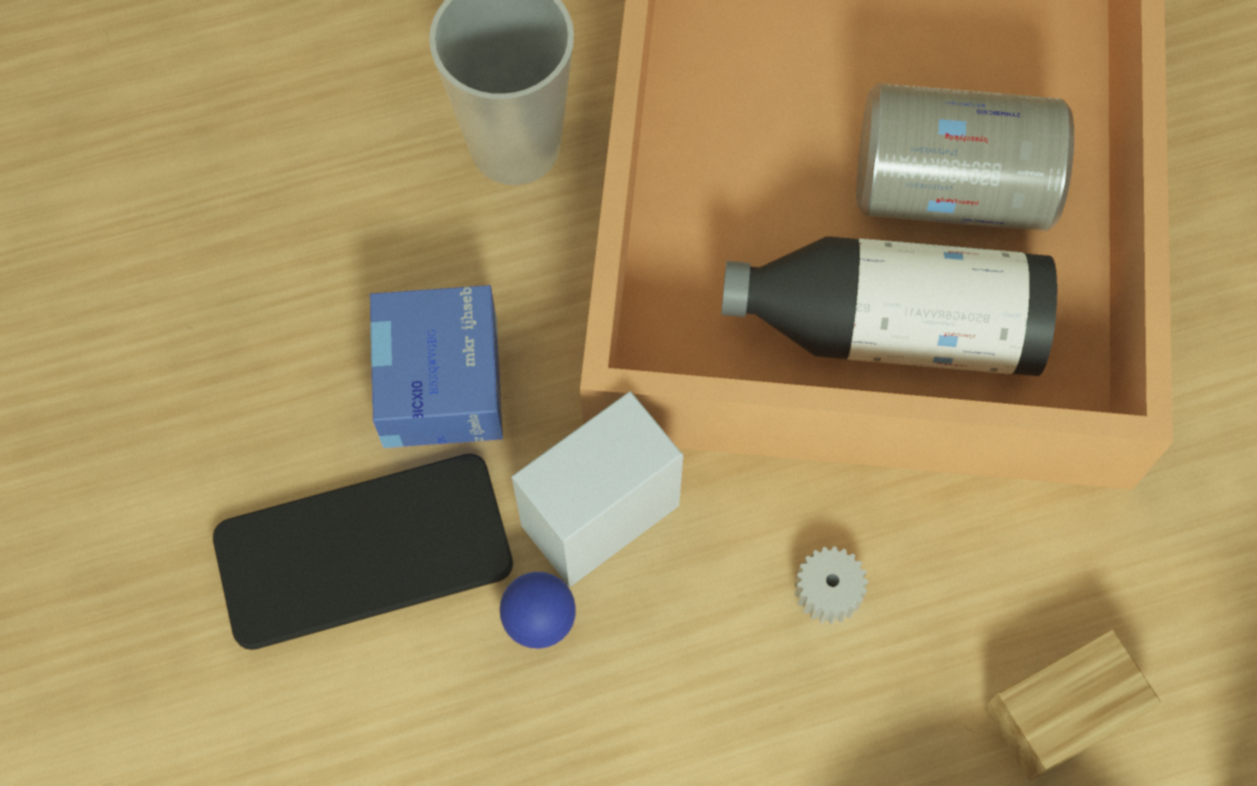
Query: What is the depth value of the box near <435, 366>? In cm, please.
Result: 92.2 cm
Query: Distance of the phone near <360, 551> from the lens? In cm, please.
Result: 92.2 cm
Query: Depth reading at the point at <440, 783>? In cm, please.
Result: 88.5 cm
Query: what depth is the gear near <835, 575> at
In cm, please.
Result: 90.5 cm
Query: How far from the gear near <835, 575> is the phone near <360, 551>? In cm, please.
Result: 25.1 cm
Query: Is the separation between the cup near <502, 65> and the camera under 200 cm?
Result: Yes
